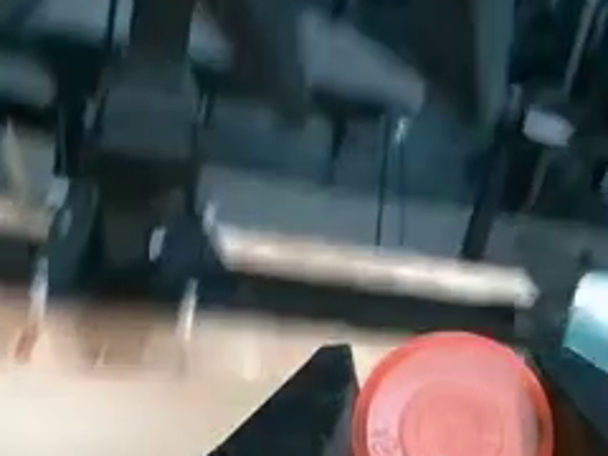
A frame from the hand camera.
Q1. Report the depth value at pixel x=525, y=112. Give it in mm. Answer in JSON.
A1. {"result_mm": 2342}

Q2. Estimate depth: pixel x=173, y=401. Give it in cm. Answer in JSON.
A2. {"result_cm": 26.5}

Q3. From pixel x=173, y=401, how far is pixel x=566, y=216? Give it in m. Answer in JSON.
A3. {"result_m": 3.415}

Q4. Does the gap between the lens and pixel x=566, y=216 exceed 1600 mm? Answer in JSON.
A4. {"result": true}

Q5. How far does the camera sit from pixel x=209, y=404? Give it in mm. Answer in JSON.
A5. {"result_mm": 267}

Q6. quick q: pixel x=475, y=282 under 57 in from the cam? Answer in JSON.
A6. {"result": true}

